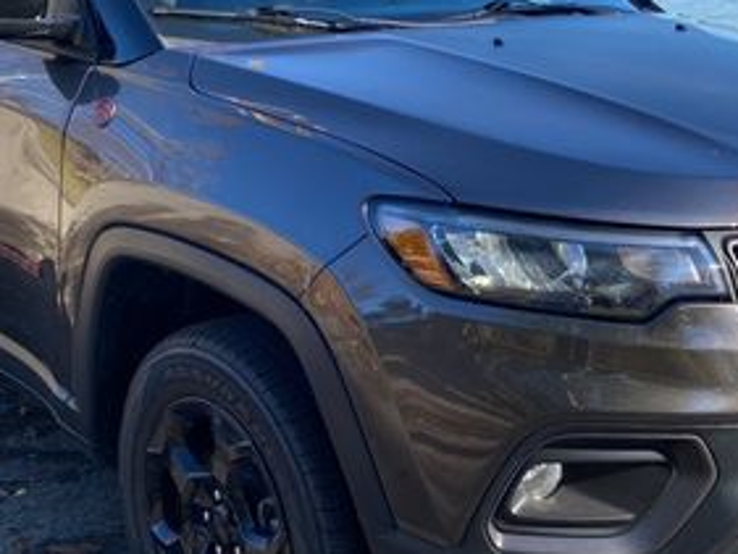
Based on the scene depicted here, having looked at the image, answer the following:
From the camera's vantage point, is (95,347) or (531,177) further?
(95,347)

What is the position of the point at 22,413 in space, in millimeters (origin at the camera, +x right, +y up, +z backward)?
(-1189, -468, -4599)

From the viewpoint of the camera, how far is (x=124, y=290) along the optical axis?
295 centimetres

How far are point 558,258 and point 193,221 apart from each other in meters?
0.80

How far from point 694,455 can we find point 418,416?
1.49 ft

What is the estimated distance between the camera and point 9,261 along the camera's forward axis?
335 cm

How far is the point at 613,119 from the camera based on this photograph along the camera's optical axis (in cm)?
244

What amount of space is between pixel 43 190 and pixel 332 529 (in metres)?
1.19

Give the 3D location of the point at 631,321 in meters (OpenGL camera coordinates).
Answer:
(0.42, -0.07, -2.15)

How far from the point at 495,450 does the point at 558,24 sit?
1.44 m

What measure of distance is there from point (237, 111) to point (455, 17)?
2.98ft

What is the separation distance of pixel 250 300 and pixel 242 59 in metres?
0.56

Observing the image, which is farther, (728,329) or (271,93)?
(271,93)

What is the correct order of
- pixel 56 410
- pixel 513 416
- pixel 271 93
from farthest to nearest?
1. pixel 56 410
2. pixel 271 93
3. pixel 513 416

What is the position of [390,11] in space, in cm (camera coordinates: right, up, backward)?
(5, 66, -328)

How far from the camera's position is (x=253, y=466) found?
267cm

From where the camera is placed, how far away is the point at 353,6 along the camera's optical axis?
10.7 ft

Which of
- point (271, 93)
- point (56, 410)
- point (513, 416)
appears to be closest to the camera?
point (513, 416)

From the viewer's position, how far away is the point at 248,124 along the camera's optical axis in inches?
101

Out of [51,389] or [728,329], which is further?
[51,389]

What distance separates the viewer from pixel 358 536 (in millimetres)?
2452

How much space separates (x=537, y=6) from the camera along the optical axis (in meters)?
3.53

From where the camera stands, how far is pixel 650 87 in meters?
2.66
